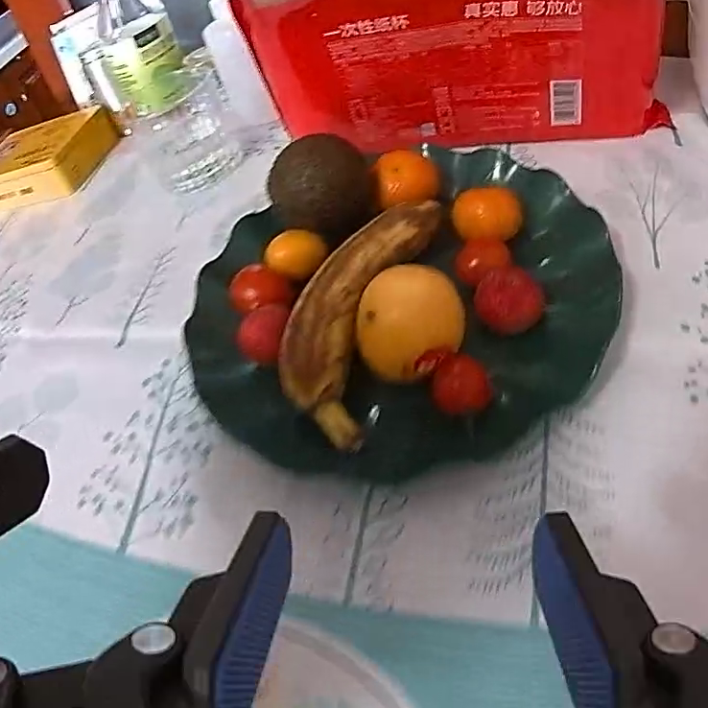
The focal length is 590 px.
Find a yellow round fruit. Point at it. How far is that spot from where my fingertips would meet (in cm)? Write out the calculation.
Where the fingertips would meet: at (415, 533), depth: about 12.9 cm
Yellow round fruit: at (411, 312), depth: about 26.1 cm
Ahead = object depth - fingertip depth = 26.1 - 12.9 = 13.2 cm
Right of the fingertips: about -0.1 cm
Down from the fingertips: about -6.3 cm
Distance = sqrt(ahead^2 + right^2 + down^2) = sqrt(13.2^2 + (-0.1)^2 + (-6.3)^2) = 14.6 cm
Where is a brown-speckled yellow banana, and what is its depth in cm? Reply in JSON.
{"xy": [320, 329], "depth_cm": 28.2}
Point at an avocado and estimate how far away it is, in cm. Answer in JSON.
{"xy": [320, 186], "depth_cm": 32.6}
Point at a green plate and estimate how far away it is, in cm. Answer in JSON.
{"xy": [539, 372], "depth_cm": 27.4}
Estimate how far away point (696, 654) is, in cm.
7.1
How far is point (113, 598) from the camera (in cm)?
25.6
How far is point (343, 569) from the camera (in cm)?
24.9
